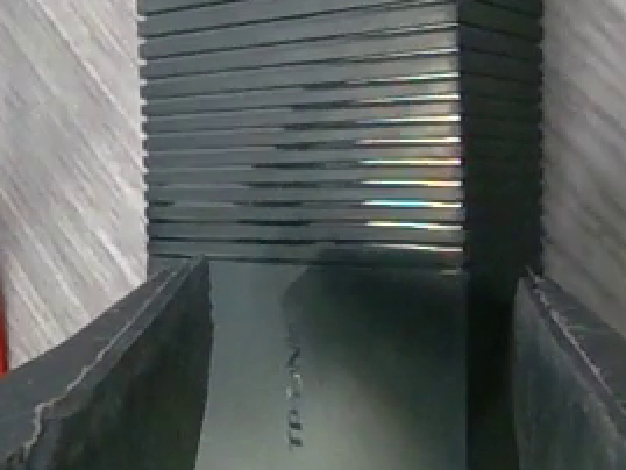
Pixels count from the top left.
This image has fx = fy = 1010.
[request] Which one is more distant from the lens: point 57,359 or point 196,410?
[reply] point 196,410
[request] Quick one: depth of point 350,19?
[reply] roughly 151 millimeters
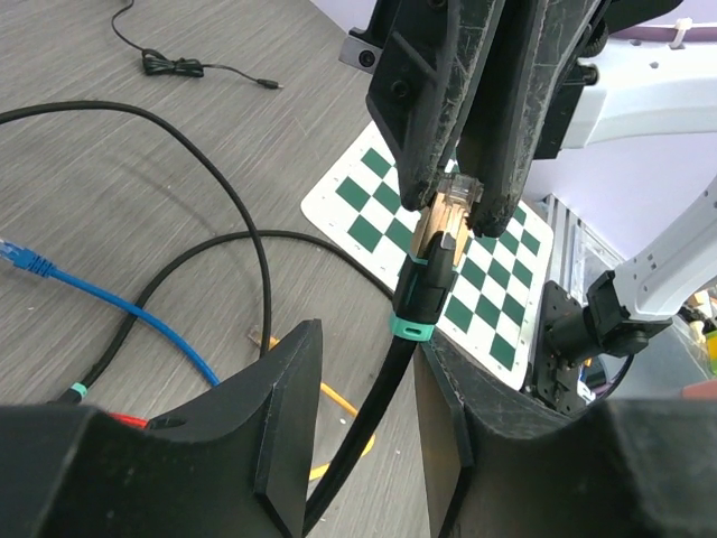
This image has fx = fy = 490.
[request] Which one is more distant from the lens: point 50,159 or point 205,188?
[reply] point 205,188
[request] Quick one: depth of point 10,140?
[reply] roughly 385 millimeters
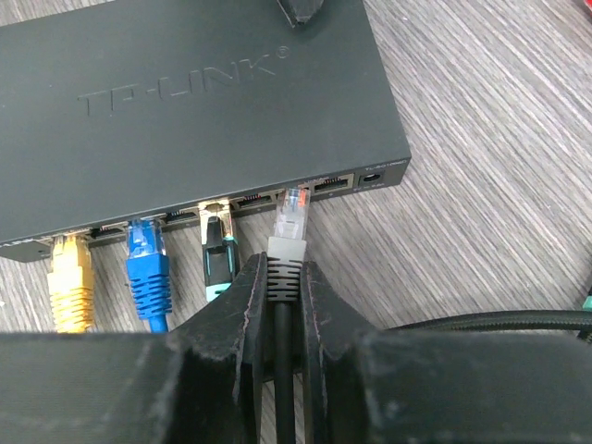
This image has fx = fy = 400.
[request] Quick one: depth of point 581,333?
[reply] roughly 138 millimeters
